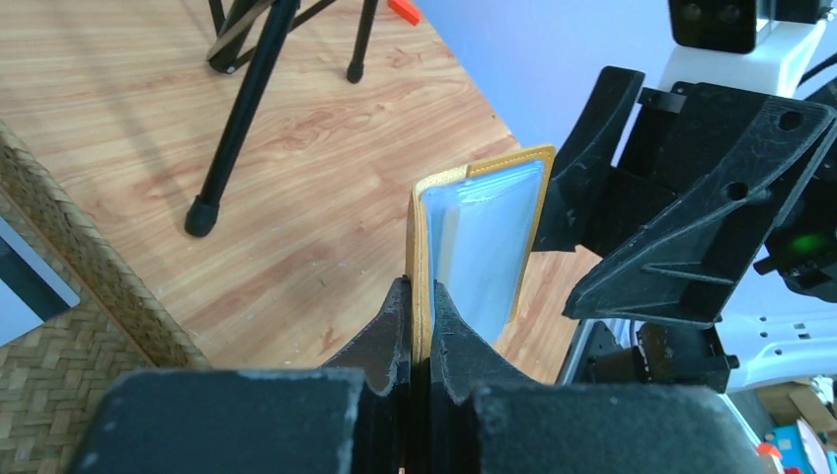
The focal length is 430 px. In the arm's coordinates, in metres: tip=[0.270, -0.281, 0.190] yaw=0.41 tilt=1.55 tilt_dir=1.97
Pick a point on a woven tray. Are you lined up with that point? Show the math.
Woven tray: at (117, 335)
Where the gripper would land, going straight down: (251, 409)
Gap right in the picture ≈ -0.084 m
Gap up in the picture ≈ 0.023 m
Picture right, in the arm's axes = (cos(yaw), sin(yaw)) = (cos(0.41), sin(0.41)) = (0.917, 0.399)
Picture up, in the arm's axes = (-sin(yaw), cos(yaw)) = (-0.399, 0.917)
Move = gap right · picture right + gap up · picture up = -0.084 · (0.917, 0.399) + 0.023 · (-0.399, 0.917) = (-0.086, -0.012) m
Goal = tip + move = (0.270, -0.281) + (-0.086, -0.012) = (0.184, -0.293) m
Distance to move = √((-0.086)² + (-0.012)²) = 0.087 m
Lined up (within 0.02 m)? 0.087 ≥ 0.02, so no
